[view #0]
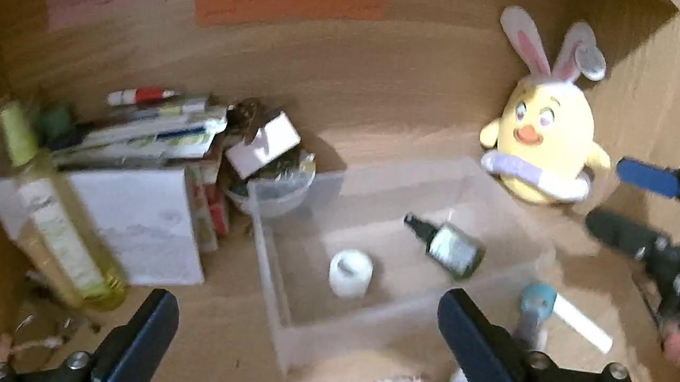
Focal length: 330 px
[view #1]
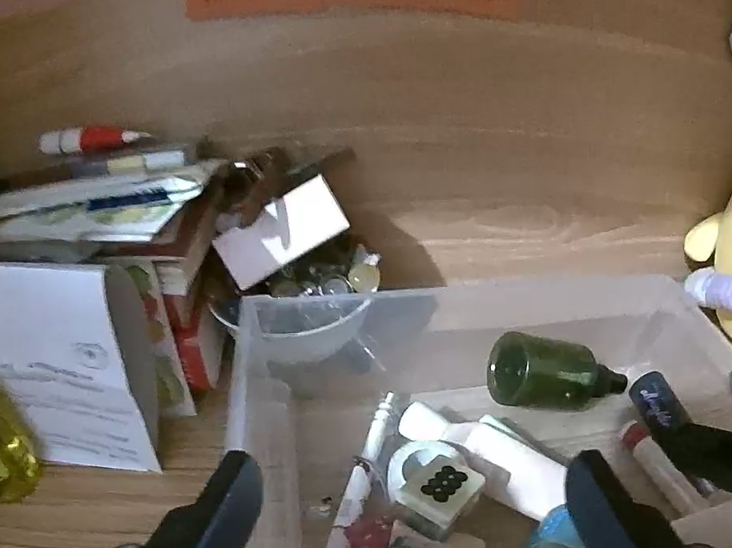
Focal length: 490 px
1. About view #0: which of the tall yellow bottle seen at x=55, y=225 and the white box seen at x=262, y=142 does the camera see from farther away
the white box
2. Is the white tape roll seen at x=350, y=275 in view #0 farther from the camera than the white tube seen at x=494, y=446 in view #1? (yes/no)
yes
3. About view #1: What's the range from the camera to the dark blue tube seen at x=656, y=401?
268 millimetres
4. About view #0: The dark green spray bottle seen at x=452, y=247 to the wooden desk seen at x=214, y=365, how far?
244 millimetres
